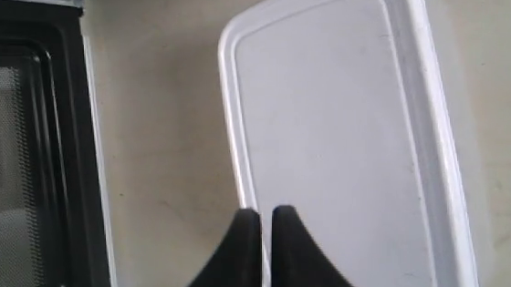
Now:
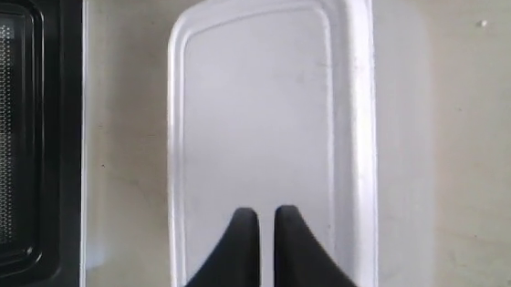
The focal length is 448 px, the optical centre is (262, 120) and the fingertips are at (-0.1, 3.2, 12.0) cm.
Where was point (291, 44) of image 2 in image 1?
[349, 25]
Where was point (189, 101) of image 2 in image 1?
[246, 97]
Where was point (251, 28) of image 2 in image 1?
[305, 20]
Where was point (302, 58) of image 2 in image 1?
[363, 34]
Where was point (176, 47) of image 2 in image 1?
[226, 51]
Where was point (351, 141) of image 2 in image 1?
[424, 89]
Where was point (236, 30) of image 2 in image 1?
[290, 25]
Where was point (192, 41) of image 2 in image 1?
[242, 43]
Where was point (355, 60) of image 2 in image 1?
[417, 24]
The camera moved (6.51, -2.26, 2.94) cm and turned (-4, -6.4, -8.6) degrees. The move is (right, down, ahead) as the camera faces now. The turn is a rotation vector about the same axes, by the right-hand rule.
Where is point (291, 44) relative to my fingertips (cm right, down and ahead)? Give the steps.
In image 1: (349, 25)
Lens distortion: small
Without the rotation = (349, 25) rotated by (4, 6.4, 8.6) degrees = (421, 7)
Parallax in x = 421 − 291 = 130 px
Pixels from centre = 421 − 262 = 159 px
Depth = (focal length × move right − pixels from centre × move ahead) ÷ parallax = (448 × 6.51 − 159 × 2.94) ÷ 130 = (2916.48 − 467.46) ÷ 130 = 2449.02 ÷ 130 = 18.8 cm
Right of the camera = (x − centre x) × depth ÷ focal length = (291 − 262) × 18.8 ÷ 448 = 1.2 cm
Down from the camera = (y − centre y) × depth ÷ focal length = (44 − 120) × 18.8 ÷ 448 = -3.2 cm
From the fingertips = (right, down, depth) − fingertips = (1.2, -3.2, 18.8) − (-0.1, 3.2, 12.0) = (1.3, -6.4, 6.8) cm
Between the fingers? no
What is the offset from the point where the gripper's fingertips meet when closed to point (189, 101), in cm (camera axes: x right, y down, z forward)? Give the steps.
In image 1: (246, 97)
Lens distortion: small
Without the rotation = (246, 97) rotated by (4, 6.4, 8.6) degrees = (302, 67)
Parallax in x = 302 − 189 = 113 px
Pixels from centre = 302 − 262 = 40 px
Depth = (focal length × move right − pixels from centre × move ahead) ÷ parallax = (448 × 6.51 − 40 × 2.94) ÷ 113 = (2916.48 − 117.6) ÷ 113 = 2798.88 ÷ 113 = 24.8 cm
Right of the camera = (x − centre x) × depth ÷ focal length = (189 − 262) × 24.8 ÷ 448 = -4.0 cm
Down from the camera = (y − centre y) × depth ÷ focal length = (101 − 120) × 24.8 ÷ 448 = -1.1 cm
From the fingertips = (right, down, depth) − fingertips = (-4.0, -1.1, 24.8) − (-0.1, 3.2, 12.0) = (-3.9, -4.3, 12.8) cm
Between the fingers? no
